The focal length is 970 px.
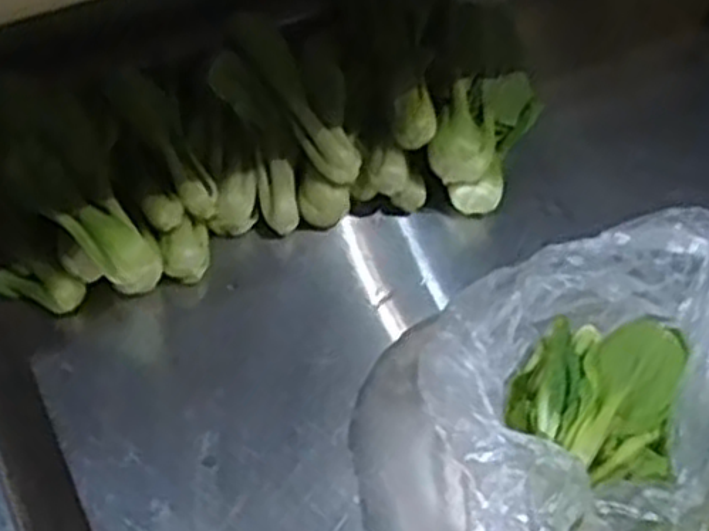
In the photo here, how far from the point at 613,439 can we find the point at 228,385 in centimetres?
26.5

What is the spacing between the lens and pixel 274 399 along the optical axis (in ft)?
2.26

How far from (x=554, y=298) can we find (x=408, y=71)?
0.21 meters

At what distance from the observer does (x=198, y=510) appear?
632 mm

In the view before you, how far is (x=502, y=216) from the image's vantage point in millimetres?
811

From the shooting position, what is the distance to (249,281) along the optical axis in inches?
29.91

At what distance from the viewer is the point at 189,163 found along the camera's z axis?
73.0cm

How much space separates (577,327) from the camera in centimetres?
75.2

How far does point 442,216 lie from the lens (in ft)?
2.61

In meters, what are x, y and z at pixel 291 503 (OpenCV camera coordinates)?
(-0.041, 0.155, 0.643)

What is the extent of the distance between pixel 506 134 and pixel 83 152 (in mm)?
346

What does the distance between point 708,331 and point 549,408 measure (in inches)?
4.80

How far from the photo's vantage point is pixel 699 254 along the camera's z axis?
28.60 inches

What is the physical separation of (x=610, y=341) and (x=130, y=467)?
34.2 cm

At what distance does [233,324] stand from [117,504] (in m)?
0.17

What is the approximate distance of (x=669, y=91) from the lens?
0.92m

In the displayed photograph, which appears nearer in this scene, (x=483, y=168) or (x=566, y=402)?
(x=566, y=402)

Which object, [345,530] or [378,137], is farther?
[378,137]

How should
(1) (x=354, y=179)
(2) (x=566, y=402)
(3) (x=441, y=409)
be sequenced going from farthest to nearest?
1. (1) (x=354, y=179)
2. (2) (x=566, y=402)
3. (3) (x=441, y=409)

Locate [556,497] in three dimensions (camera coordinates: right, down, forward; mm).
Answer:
(111, 129, 559)

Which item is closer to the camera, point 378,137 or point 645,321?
point 645,321

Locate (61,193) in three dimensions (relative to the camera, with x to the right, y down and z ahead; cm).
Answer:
(-20.7, -5.0, 67.1)

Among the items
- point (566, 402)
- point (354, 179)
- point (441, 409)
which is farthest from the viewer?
point (354, 179)
